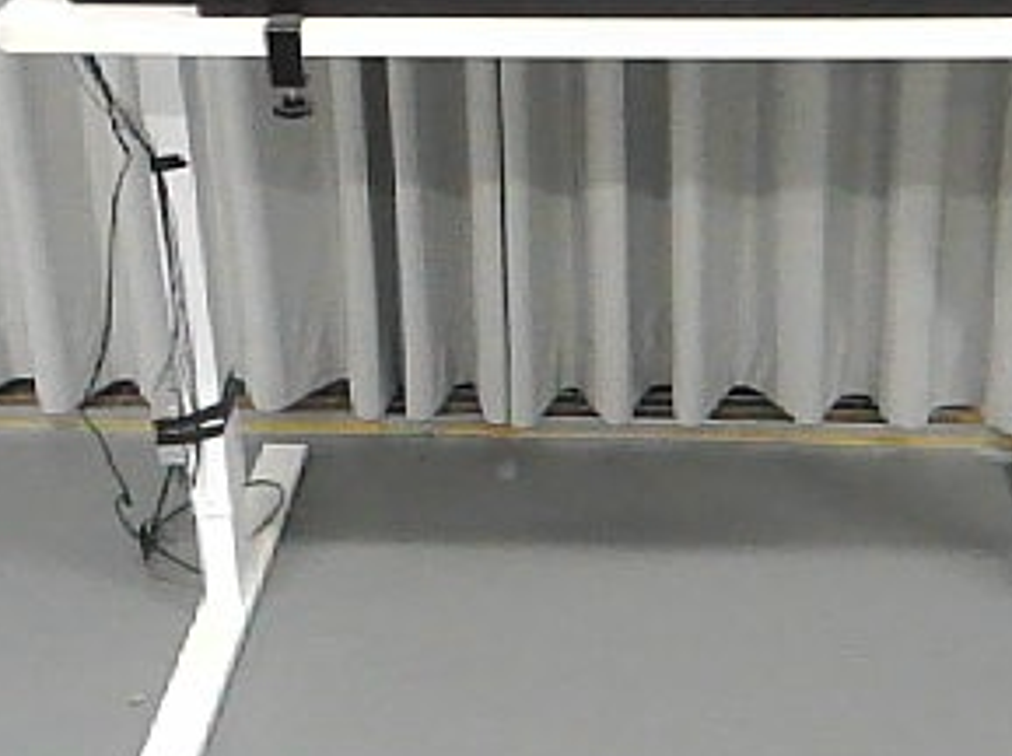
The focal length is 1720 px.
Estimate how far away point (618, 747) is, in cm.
192.7
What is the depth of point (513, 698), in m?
1.994
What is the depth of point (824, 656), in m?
2.059
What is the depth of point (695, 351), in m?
2.405
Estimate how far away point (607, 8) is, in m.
1.521
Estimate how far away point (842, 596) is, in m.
2.134
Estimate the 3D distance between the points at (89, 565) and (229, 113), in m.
0.628
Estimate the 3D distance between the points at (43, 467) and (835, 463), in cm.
116.4
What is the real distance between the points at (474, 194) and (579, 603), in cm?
57.8
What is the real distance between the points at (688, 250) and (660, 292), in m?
0.126
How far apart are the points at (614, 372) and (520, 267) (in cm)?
20.0
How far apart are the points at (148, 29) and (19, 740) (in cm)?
87.0
